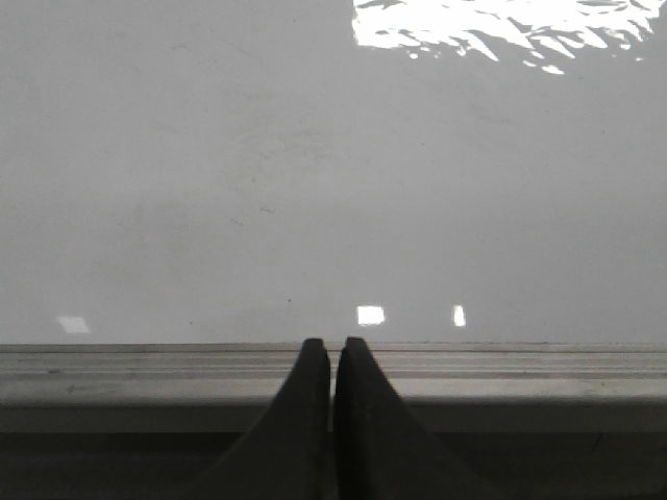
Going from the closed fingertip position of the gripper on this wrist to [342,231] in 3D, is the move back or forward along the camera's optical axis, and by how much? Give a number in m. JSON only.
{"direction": "forward", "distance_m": 0.074}

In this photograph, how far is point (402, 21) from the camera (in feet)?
0.64

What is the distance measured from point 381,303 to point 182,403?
0.260ft

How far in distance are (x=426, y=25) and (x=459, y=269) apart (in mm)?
93

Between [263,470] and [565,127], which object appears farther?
[565,127]

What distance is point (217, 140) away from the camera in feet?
0.63

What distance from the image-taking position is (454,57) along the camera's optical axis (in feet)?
0.64

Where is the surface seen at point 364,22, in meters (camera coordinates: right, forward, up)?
(0.011, 0.195, 0.078)

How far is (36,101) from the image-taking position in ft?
0.63

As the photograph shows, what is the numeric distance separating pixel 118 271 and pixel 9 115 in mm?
71

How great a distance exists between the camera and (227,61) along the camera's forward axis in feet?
0.63

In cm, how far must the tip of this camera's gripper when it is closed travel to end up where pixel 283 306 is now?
7.5

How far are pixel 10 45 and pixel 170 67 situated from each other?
5.9 centimetres

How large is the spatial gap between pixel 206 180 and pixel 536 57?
0.13 m

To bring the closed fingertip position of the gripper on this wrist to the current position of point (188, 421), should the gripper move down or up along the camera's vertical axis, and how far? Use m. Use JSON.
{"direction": "down", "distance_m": 0.036}

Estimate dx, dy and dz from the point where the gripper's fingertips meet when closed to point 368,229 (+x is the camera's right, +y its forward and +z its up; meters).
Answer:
(0.013, 0.074, 0.033)

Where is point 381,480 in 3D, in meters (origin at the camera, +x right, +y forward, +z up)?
(0.006, 0.065, -0.032)

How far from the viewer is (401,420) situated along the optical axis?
81mm

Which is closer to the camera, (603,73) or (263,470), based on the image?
(263,470)

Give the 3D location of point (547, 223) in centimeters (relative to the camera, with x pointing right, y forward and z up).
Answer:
(7.8, 19.0, 0.2)

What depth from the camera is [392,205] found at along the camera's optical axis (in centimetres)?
19.1

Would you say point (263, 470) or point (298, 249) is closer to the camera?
point (263, 470)

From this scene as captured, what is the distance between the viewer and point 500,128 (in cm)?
19.3

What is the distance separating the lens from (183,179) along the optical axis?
0.19 meters
